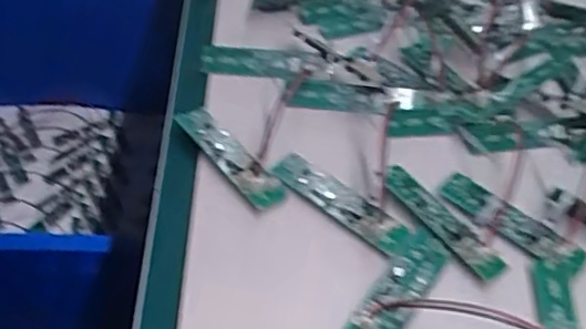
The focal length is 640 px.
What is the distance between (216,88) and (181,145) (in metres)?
0.06

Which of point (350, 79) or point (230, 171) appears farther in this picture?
point (350, 79)

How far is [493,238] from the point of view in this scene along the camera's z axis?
0.34m

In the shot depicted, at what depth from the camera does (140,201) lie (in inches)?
31.56

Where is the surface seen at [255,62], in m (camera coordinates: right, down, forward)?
(-0.024, -0.066, 0.416)

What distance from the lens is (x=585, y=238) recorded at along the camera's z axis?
347 millimetres

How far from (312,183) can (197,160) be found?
6.5 centimetres

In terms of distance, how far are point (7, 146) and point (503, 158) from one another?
688mm

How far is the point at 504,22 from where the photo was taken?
0.46 metres

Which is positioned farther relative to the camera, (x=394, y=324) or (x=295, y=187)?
(x=295, y=187)

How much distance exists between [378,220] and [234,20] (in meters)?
0.22

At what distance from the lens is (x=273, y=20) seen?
47.3 cm

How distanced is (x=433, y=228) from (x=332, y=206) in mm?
54

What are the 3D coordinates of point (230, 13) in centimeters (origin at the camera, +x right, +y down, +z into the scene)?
(-4.7, -11.5, 48.7)

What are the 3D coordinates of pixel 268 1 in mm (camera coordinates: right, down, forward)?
(-18, -118, 464)

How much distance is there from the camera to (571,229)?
0.34 metres

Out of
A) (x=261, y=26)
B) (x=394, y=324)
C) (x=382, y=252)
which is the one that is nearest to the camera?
(x=394, y=324)

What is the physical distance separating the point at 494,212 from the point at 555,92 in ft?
0.40

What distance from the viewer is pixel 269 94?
1.259 feet

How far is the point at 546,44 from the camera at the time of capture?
1.579 feet

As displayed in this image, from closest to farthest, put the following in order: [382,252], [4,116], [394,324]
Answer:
[394,324]
[382,252]
[4,116]

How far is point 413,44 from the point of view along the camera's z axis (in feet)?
1.51
